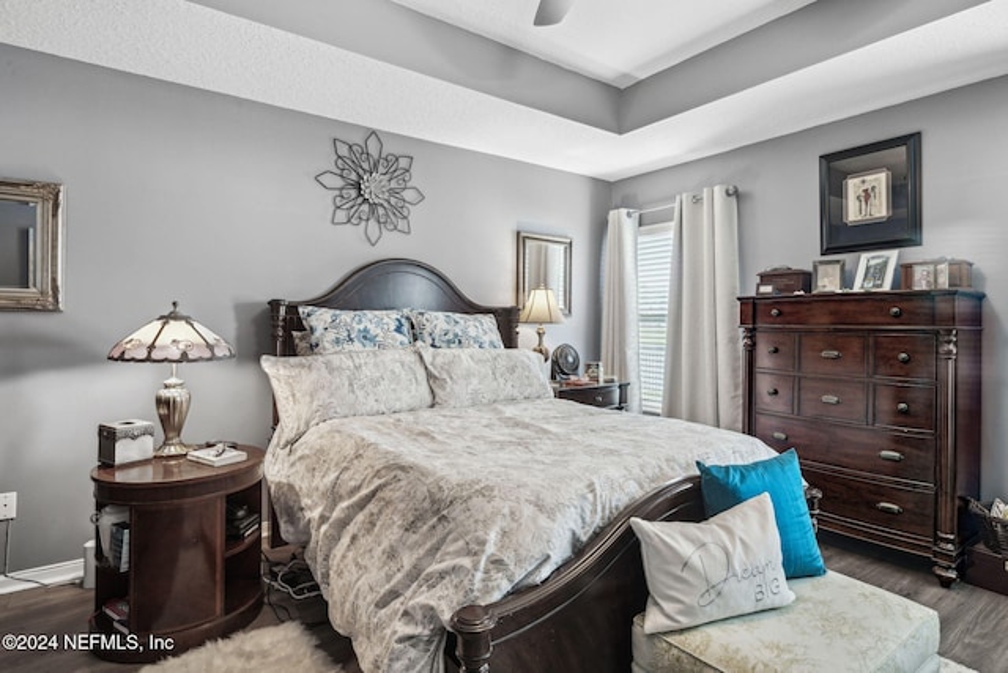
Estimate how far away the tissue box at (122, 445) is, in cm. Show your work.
Edges: (97, 443), (154, 443)
True span ≈ 22.5 cm
Span in pixels = 154 - 97 = 57 px
Focal length ≈ 560 px
Distance = focal length · true span / span in pixels = 560 · 22.5 / 57 = 221.1 cm
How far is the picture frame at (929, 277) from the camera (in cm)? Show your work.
Edges: (911, 275), (948, 275)
True span ≈ 19.1 cm
Span in pixels = 948 - 911 = 37 px
Distance = focal length · true span / span in pixels = 560 · 19.1 / 37 = 289.1 cm
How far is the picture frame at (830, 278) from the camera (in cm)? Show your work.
Edges: (828, 259), (828, 292)
True span ≈ 19.7 cm
Span in pixels = 292 - 259 = 33 px
Distance = focal length · true span / span in pixels = 560 · 19.7 / 33 = 334.3 cm
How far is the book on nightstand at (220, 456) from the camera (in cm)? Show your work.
Edges: (192, 461), (243, 450)
True span ≈ 21.4 cm
Span in pixels = √((243 - 192)² + (461 - 450)²) = 52 px
Distance = focal length · true span / span in pixels = 560 · 21.4 / 52 = 230.5 cm
